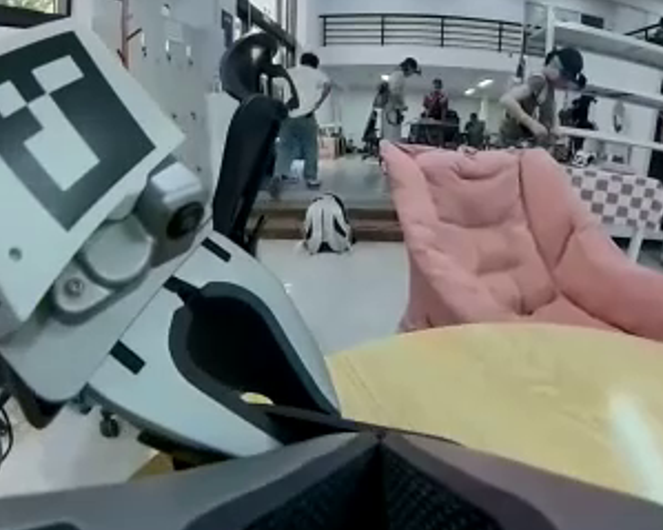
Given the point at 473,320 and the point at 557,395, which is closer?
the point at 557,395

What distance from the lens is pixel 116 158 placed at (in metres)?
0.102

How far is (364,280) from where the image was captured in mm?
2225

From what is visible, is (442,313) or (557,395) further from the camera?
(442,313)

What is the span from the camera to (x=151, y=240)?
121mm

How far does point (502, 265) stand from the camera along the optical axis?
90.8cm

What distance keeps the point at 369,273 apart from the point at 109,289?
2.235 m

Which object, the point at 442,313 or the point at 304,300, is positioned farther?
the point at 304,300

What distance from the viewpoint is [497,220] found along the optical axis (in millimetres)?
932

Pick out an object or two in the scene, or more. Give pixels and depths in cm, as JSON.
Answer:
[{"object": "pink cushion", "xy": [535, 245], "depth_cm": 91.7}]

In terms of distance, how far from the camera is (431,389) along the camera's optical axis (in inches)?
9.30

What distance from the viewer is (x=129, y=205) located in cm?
11.3

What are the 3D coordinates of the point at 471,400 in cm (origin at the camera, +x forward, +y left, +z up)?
(22.1, -10.1, -10.1)

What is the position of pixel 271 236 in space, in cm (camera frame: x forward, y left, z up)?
(301.4, 54.2, 25.9)

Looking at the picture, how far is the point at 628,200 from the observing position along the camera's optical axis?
4.810ft

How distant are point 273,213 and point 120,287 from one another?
3002 millimetres

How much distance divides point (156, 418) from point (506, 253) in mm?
1004

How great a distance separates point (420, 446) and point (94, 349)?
0.359ft
